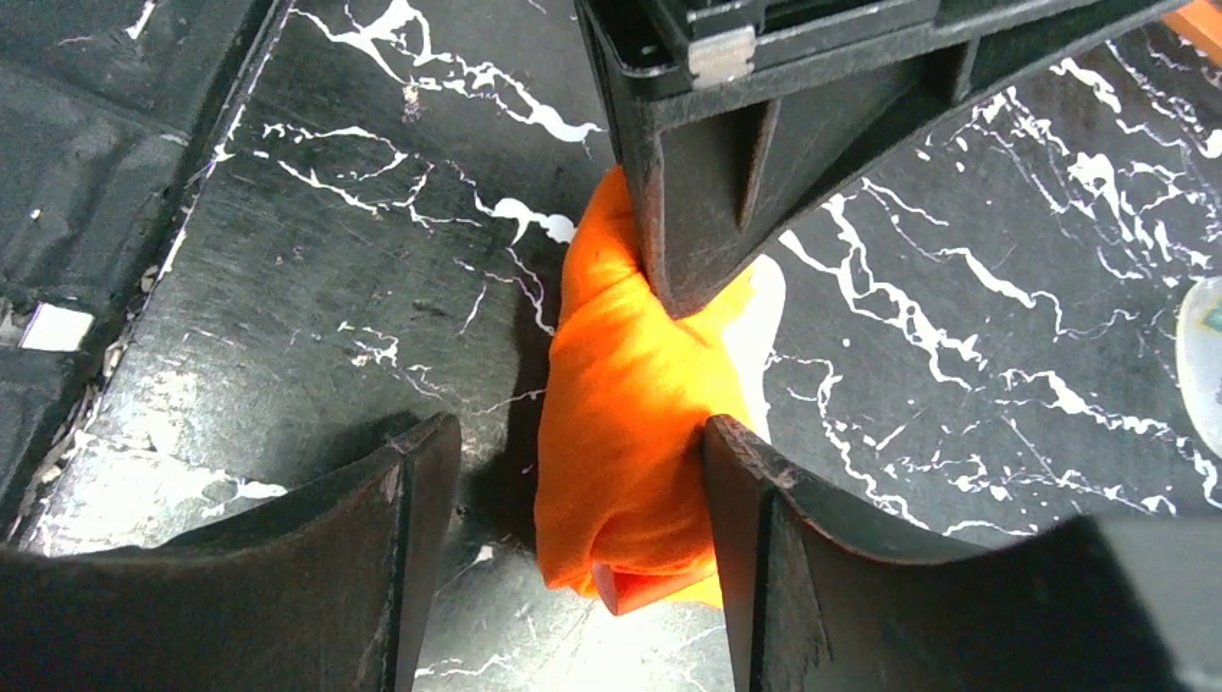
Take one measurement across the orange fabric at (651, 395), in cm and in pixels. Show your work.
Actual span ~ 5.0 cm
Edge pixels: (548, 382), (746, 408)
Span in the image = sqrt((746 - 548)**2 + (408 - 382)**2) = 200 px
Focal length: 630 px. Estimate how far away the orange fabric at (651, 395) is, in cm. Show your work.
Depth = focal length * actual span / span in the image = 630 * 5.0 / 200 = 15.8 cm
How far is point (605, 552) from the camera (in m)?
0.145
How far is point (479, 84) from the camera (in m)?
0.187
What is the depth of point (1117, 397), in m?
0.308
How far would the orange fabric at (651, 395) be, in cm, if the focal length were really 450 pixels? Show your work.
Depth = focal length * actual span / span in the image = 450 * 5.0 / 200 = 11.2 cm
